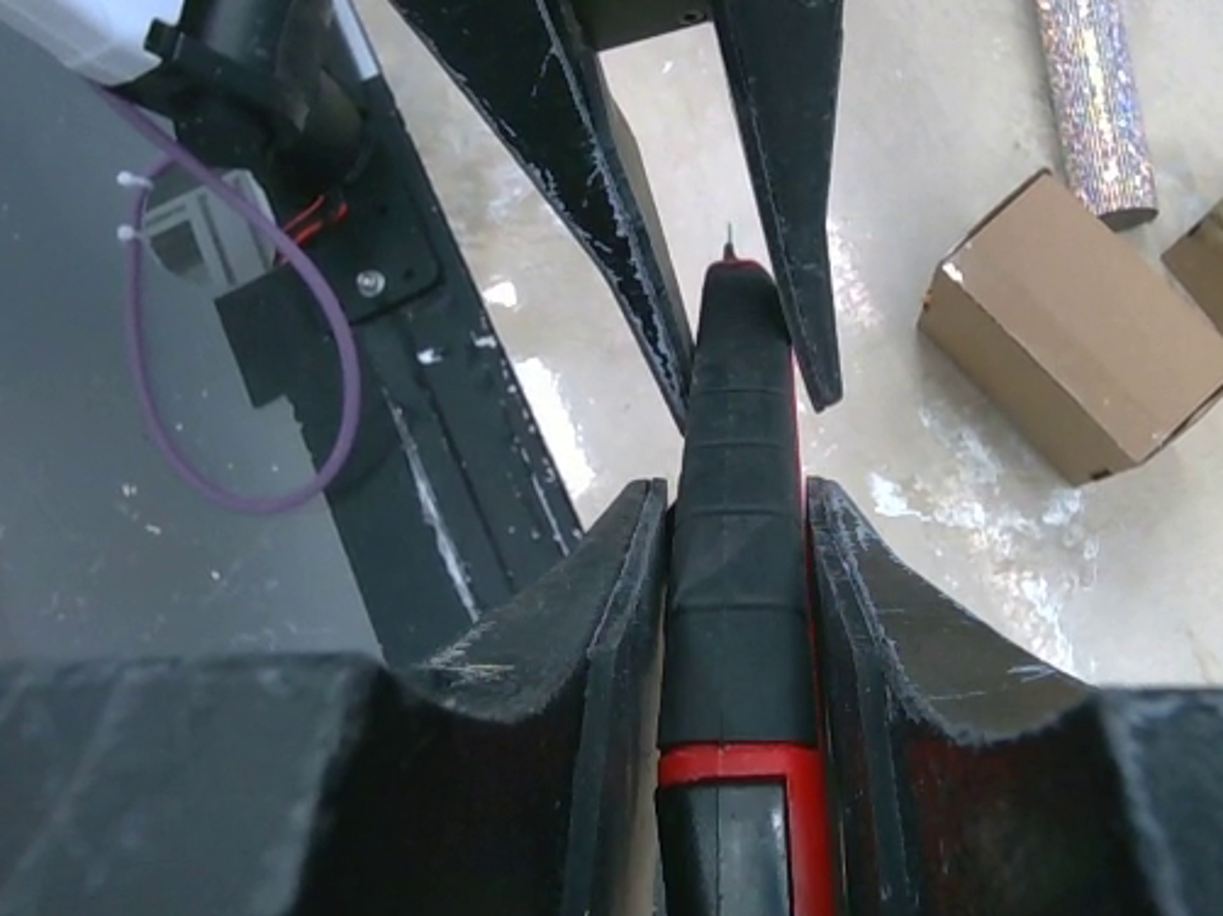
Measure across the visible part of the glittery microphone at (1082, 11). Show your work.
Real size: about 3.8 cm
Endpoints: (1038, 19), (1118, 6)
Size in the image = sqrt((1118 - 1038)^2 + (19 - 6)^2) = 81 px
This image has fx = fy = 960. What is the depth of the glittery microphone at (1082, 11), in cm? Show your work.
Depth = focal length * real size / size in the image = 960 * 3.8 / 81 = 45.0 cm
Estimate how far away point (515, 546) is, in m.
0.466
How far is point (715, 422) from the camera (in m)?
0.138
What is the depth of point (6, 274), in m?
0.515
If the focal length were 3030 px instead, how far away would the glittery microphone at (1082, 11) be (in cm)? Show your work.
Depth = focal length * real size / size in the image = 3030 * 3.8 / 81 = 142.1 cm
